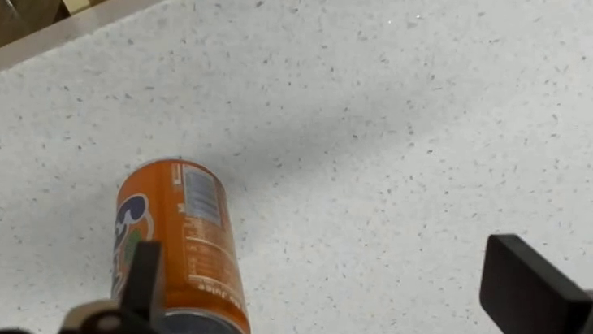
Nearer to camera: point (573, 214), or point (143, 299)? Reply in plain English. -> Point (573, 214) and point (143, 299) differ in depth, and the closer of them is point (143, 299).
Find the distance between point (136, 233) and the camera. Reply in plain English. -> From the lens, point (136, 233) is about 9.7 in away.
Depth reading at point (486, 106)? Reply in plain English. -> Point (486, 106) appears at a camera distance of 12.5 in.
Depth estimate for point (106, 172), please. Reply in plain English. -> From the viewpoint of this photo, point (106, 172) is 11.4 in away.
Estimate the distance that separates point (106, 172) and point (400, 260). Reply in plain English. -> Measured in 3D, the distance from point (106, 172) to point (400, 260) is 7.2 in.
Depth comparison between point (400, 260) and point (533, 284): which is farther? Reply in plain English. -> Looking at point (400, 260) and point (533, 284), the one further back is point (400, 260).
